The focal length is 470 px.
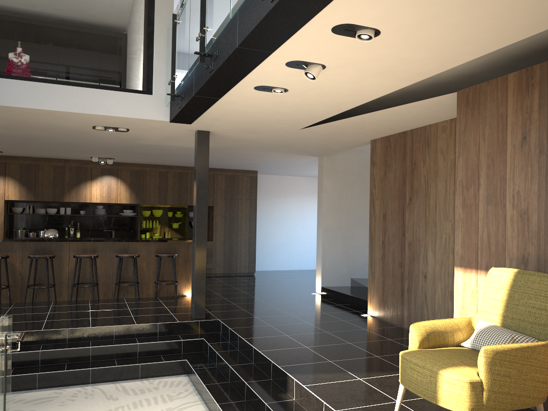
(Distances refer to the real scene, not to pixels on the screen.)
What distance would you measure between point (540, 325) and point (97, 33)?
27.0m

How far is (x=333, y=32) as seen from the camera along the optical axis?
3.17 metres

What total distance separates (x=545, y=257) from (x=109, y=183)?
31.1 ft

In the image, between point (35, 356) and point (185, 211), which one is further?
point (185, 211)

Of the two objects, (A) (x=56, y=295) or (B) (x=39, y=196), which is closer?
(A) (x=56, y=295)

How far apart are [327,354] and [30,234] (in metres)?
8.25

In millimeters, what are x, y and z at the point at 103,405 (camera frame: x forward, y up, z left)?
(4968, -2025, 1790)

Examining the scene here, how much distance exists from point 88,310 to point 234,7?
18.0ft

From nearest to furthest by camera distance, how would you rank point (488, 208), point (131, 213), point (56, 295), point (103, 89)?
point (488, 208) → point (103, 89) → point (56, 295) → point (131, 213)

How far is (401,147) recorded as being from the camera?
661 centimetres

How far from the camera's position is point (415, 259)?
6274mm

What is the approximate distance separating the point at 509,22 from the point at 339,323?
463 centimetres

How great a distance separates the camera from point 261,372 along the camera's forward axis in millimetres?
5013

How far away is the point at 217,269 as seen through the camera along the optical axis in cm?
1189

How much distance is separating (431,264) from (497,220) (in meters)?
2.05

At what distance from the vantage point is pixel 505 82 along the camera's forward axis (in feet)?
13.1

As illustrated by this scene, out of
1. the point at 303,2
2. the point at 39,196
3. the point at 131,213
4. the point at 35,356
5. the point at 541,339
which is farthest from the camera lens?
the point at 131,213

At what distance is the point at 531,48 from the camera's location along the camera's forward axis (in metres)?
4.24

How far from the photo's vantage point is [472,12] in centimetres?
282

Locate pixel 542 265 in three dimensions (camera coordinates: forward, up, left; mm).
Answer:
(3628, -407, -2052)

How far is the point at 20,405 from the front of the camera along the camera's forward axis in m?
4.91

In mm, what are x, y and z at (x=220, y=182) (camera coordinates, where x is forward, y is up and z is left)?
(11931, 749, 1352)

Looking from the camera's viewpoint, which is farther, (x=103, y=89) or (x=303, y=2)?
(x=103, y=89)
